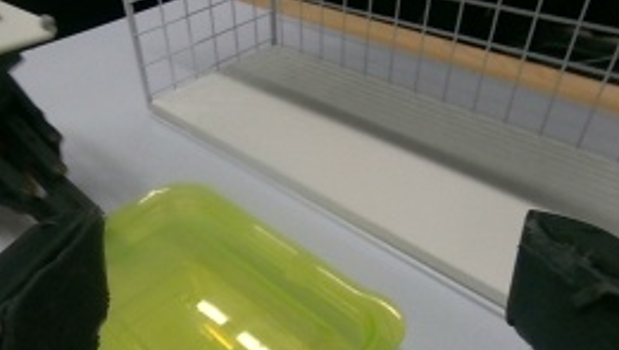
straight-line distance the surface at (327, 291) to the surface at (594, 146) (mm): 253
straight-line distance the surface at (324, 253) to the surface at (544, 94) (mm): 258
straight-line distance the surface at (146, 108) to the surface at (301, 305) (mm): 270
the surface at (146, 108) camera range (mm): 453
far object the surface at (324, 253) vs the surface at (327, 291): surface at (324, 253)
